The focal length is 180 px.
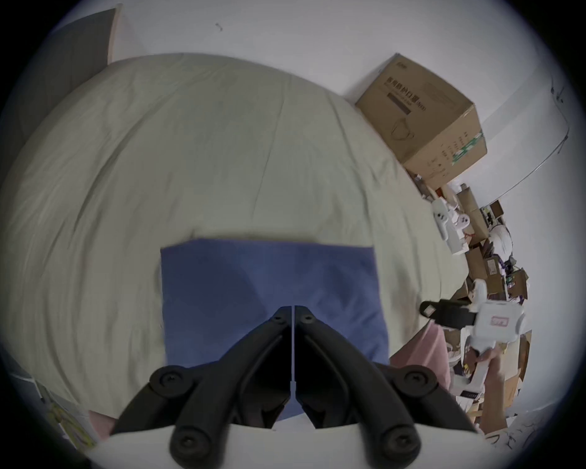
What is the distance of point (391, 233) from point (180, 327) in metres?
0.40

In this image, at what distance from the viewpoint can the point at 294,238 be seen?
234 mm

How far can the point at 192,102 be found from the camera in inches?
10.62

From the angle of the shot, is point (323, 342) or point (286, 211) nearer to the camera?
point (323, 342)

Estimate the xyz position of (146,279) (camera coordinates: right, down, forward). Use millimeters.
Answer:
(-146, 45, 133)

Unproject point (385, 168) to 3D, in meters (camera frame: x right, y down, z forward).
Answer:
(0.315, -0.226, 0.523)

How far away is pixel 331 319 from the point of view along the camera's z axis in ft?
0.65

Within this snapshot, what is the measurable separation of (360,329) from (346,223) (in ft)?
0.57

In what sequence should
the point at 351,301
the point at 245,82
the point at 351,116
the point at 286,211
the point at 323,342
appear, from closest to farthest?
the point at 323,342
the point at 351,301
the point at 286,211
the point at 245,82
the point at 351,116

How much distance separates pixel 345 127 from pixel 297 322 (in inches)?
25.26

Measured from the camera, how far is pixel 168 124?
220mm

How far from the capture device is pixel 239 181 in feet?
0.77

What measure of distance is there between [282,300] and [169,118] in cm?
36.1

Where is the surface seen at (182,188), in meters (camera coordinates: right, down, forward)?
(-0.139, -0.058, 0.192)

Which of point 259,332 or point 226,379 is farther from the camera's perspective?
point 259,332

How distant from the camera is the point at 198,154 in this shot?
0.22 m

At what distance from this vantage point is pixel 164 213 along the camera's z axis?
0.554ft

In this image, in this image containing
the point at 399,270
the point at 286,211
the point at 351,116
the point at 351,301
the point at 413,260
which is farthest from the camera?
the point at 351,116

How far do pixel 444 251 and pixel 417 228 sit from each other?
0.23 m

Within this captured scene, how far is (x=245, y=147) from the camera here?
10.64 inches

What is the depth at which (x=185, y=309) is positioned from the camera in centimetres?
13.4

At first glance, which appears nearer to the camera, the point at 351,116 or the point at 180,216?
the point at 180,216

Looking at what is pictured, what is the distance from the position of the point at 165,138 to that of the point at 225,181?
140 mm
